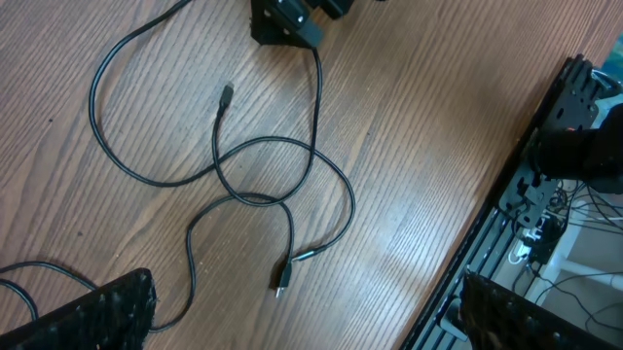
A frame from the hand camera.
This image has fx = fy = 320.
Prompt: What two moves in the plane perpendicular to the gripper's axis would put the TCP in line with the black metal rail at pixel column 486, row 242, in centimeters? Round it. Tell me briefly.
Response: You'd move 23cm right and 20cm down.

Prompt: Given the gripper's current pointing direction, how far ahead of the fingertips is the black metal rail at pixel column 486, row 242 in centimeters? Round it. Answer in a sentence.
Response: The gripper's remaining advance to be level with the black metal rail at pixel column 486, row 242 is 27cm.

